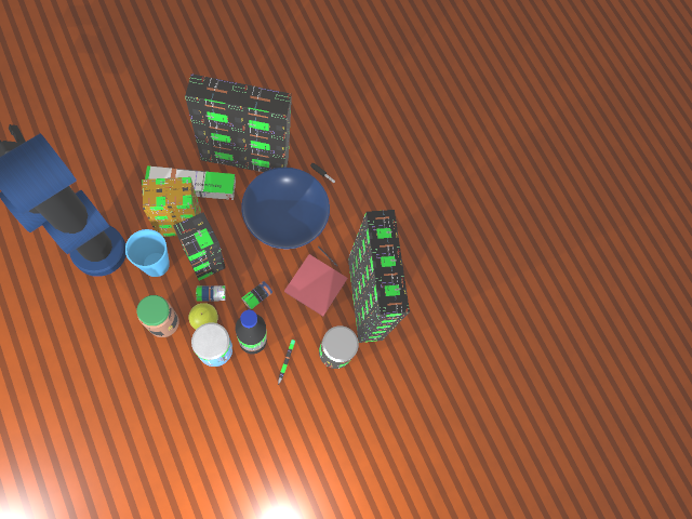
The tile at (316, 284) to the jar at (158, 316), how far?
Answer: 35 cm
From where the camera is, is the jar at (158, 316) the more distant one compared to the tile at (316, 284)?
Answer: Nope
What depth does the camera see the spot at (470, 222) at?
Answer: 147 cm
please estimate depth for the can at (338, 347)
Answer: 123 cm
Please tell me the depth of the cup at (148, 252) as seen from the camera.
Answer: 134 cm
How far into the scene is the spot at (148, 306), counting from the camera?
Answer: 119 cm
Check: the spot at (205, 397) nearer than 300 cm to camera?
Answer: Yep
